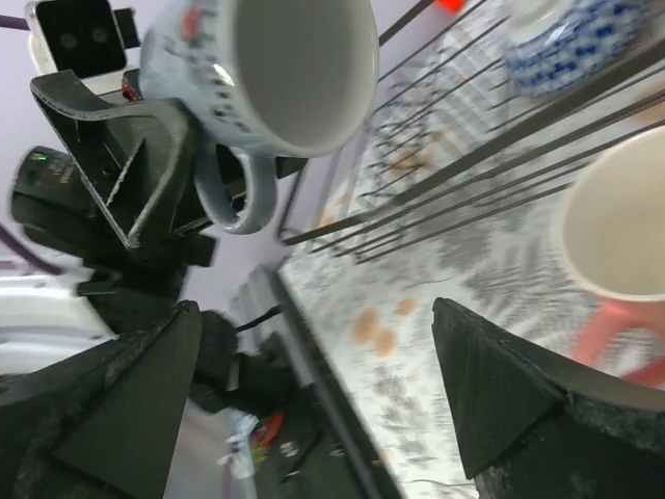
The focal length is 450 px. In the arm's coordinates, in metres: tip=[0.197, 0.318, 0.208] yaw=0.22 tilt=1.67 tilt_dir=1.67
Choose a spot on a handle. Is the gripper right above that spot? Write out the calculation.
Handle: pixel (244, 222)
Where the gripper would land: (615, 474)
Error right in the picture: about -0.009 m
Error up in the picture: about 0.034 m
Picture right, in the arm's axes = (cos(yaw), sin(yaw)) = (cos(0.22), sin(0.22)) = (0.976, 0.218)
Picture up, in the arm's axes = (-sin(yaw), cos(yaw)) = (-0.218, 0.976)
Move = error right * picture right + error up * picture up = -0.009 * (0.976, 0.218) + 0.034 * (-0.218, 0.976) = (-0.016, 0.031) m
Goal = tip + move = (0.197, 0.318) + (-0.016, 0.031) = (0.181, 0.349) m
Distance to move = sqrt((-0.016)^2 + 0.031^2) = 0.035 m
Lined up (within 0.02 m)? 0.035 >= 0.02, so no
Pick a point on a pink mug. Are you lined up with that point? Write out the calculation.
Pink mug: pixel (655, 215)
Where the gripper would land: (615, 474)
Error right in the picture: about 0.092 m
Error up in the picture: about 0.076 m
Picture right, in the arm's axes = (cos(yaw), sin(yaw)) = (cos(0.22), sin(0.22)) = (0.976, 0.218)
Picture up, in the arm's axes = (-sin(yaw), cos(yaw)) = (-0.218, 0.976)
Move = error right * picture right + error up * picture up = 0.092 * (0.976, 0.218) + 0.076 * (-0.218, 0.976) = (0.073, 0.094) m
Goal = tip + move = (0.197, 0.318) + (0.073, 0.094) = (0.270, 0.412) m
Distance to move = sqrt(0.073^2 + 0.094^2) = 0.119 m
Lined up (within 0.02 m)? 0.119 >= 0.02, so no
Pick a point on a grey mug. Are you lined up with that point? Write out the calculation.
Grey mug: pixel (266, 62)
Where the gripper would land: (615, 474)
Error right in the picture: about 0.036 m (measured in the arm's xy plane; from this camera angle, the point appears left of the landing spot)
Error up in the picture: about 0.060 m
Picture right, in the arm's axes = (cos(yaw), sin(yaw)) = (cos(0.22), sin(0.22)) = (0.976, 0.218)
Picture up, in the arm's axes = (-sin(yaw), cos(yaw)) = (-0.218, 0.976)
Move = error right * picture right + error up * picture up = 0.036 * (0.976, 0.218) + 0.060 * (-0.218, 0.976) = (0.022, 0.066) m
Goal = tip + move = (0.197, 0.318) + (0.022, 0.066) = (0.219, 0.384) m
Distance to move = sqrt(0.022^2 + 0.066^2) = 0.070 m
Lined up (within 0.02 m)? 0.070 >= 0.02, so no
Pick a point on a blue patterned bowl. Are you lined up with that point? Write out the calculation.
Blue patterned bowl: pixel (568, 35)
Where the gripper would land: (615, 474)
Error right in the picture: about 0.133 m (measured in the arm's xy plane; from this camera angle, the point appears left of the landing spot)
Error up in the picture: about 0.266 m
Picture right, in the arm's axes = (cos(yaw), sin(yaw)) = (cos(0.22), sin(0.22)) = (0.976, 0.218)
Picture up, in the arm's axes = (-sin(yaw), cos(yaw)) = (-0.218, 0.976)
Move = error right * picture right + error up * picture up = 0.133 * (0.976, 0.218) + 0.266 * (-0.218, 0.976) = (0.072, 0.289) m
Goal = tip + move = (0.197, 0.318) + (0.072, 0.289) = (0.269, 0.607) m
Distance to move = sqrt(0.072^2 + 0.289^2) = 0.298 m
Lined up (within 0.02 m)? 0.298 >= 0.02, so no
